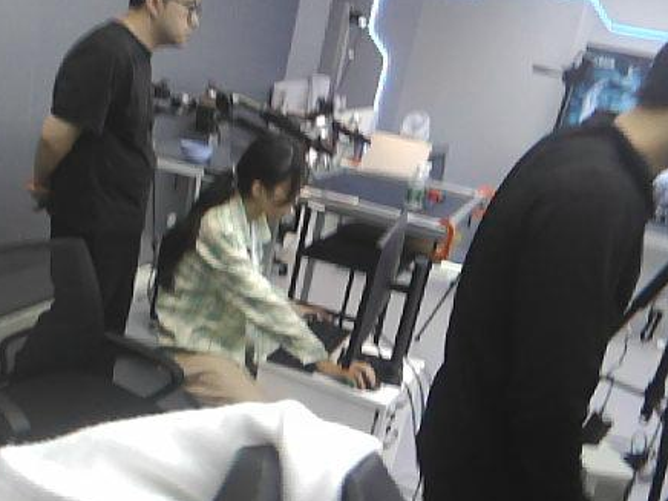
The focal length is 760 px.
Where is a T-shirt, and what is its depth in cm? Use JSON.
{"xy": [104, 95], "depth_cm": 195.7}
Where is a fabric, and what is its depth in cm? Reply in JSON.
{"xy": [224, 302], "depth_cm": 223.3}
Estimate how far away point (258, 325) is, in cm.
218.4
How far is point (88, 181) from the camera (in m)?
2.053
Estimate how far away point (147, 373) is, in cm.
217.2
